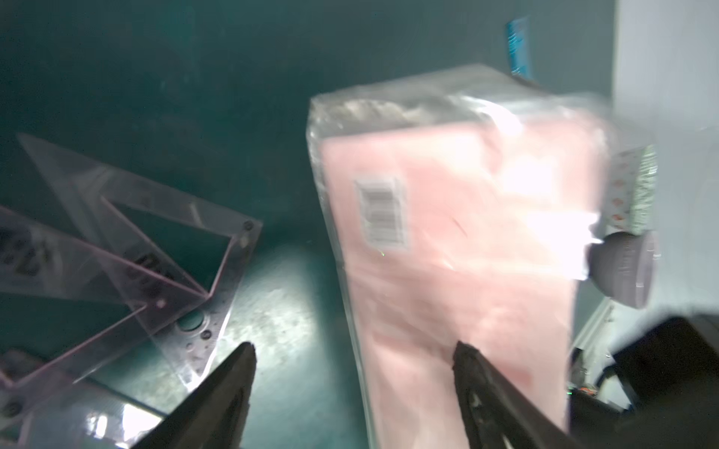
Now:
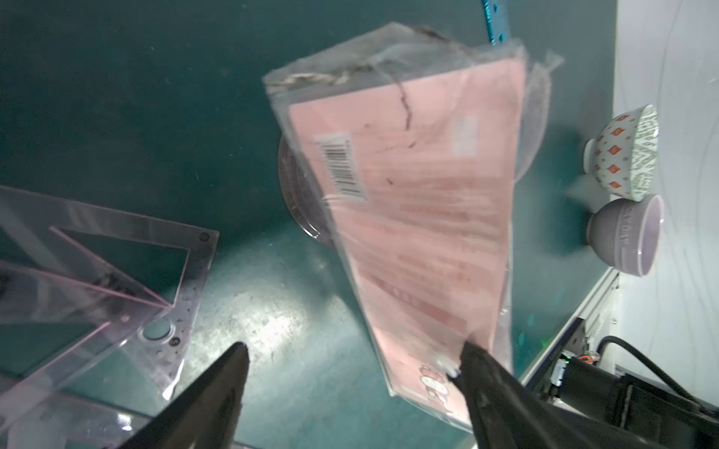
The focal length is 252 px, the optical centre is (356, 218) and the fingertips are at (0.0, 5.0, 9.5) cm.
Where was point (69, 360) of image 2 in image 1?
[100, 345]
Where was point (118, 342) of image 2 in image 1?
[151, 330]
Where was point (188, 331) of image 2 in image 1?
[220, 325]
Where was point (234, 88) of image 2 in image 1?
[293, 82]
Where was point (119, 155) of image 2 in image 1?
[177, 132]
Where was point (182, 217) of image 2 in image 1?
[230, 203]
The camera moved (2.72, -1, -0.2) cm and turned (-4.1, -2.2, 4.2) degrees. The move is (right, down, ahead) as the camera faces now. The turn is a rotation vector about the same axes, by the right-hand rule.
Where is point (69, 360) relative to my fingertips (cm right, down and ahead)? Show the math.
Match in image 1: (100, 345)
Lens distortion: small
Without the rotation = (100, 345) rotated by (4.1, 2.2, -4.2) degrees = (136, 336)
Parallax in x = 136 - 69 = 67 px
Pixels from centre = 136 - 356 = -220 px
Depth = (focal length × move right - pixels from centre × move ahead) / parallax = (252 × 2.72 - (-220) × (-0.2)) / 67 = (685.44 - 44) / 67 = 641.44 / 67 = 9.6 cm
Right of the camera ≈ -10.9 cm
Down from the camera ≈ 5.1 cm
Offset = (right, down, depth) - fingertips = (-10.9, 5.1, 9.6) - (0.0, 5.0, 9.5) = (-10.9, 0.1, 0.1) cm
Between the fingers? no
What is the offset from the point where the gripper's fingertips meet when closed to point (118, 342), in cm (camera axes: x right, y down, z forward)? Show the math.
Match in image 1: (151, 330)
Lens distortion: small
Without the rotation = (151, 330) rotated by (4.1, 2.2, -4.2) degrees = (180, 320)
Parallax in x = 180 - 118 = 62 px
Pixels from centre = 180 - 356 = -176 px
Depth = (focal length × move right - pixels from centre × move ahead) / parallax = (252 × 2.72 - (-176) × (-0.2)) / 62 = (685.44 - 35.2) / 62 = 650.24 / 62 = 10.5 cm
Right of the camera ≈ -10.0 cm
Down from the camera ≈ 4.9 cm
Offset = (right, down, depth) - fingertips = (-10.0, 4.9, 10.5) - (0.0, 5.0, 9.5) = (-10.0, -0.1, 1.0) cm
Between the fingers? no
